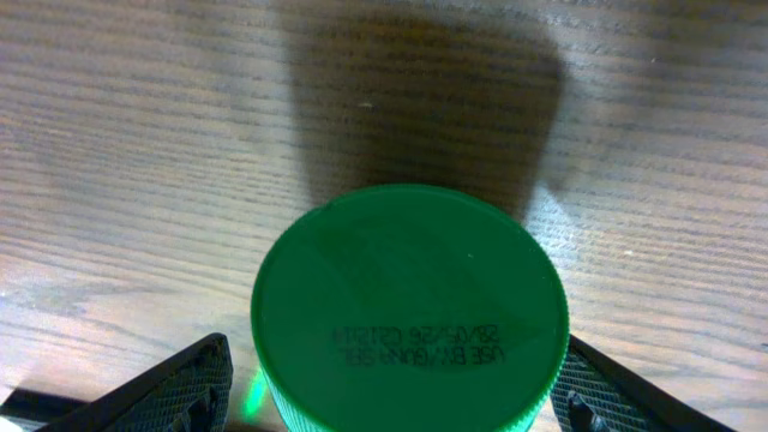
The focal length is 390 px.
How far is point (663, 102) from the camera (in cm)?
8.1
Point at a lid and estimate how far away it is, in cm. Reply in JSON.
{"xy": [409, 310], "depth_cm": 7.6}
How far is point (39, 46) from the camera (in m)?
0.10
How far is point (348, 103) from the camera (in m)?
0.09
